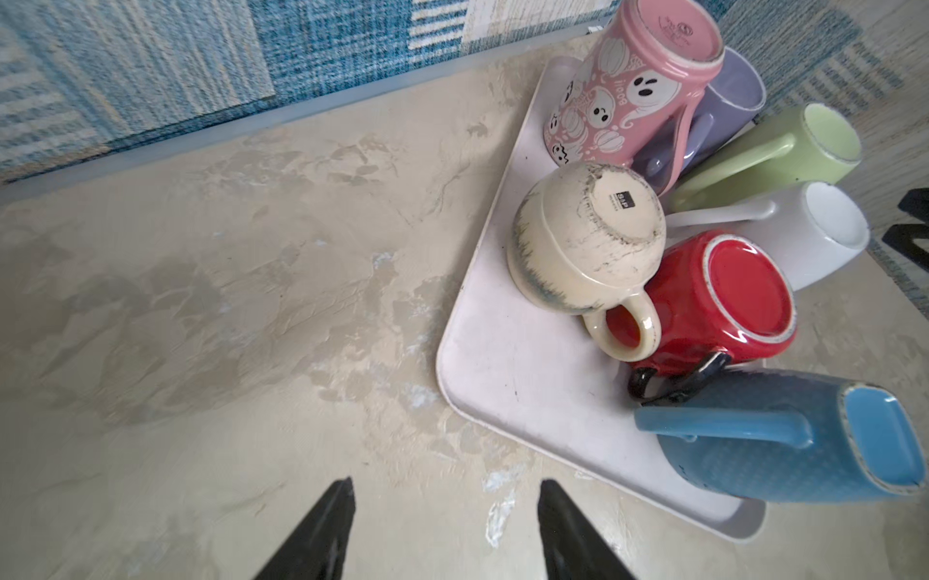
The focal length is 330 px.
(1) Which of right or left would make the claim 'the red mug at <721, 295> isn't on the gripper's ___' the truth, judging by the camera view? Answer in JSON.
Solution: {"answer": "left"}
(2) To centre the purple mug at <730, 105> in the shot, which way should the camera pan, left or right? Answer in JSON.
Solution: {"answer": "right"}
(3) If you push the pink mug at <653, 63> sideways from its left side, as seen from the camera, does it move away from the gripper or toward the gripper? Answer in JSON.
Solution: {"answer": "away from the gripper"}
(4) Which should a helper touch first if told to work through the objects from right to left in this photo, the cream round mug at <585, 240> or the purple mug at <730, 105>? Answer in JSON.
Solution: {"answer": "the purple mug"}
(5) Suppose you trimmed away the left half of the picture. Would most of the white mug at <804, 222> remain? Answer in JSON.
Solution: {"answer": "yes"}
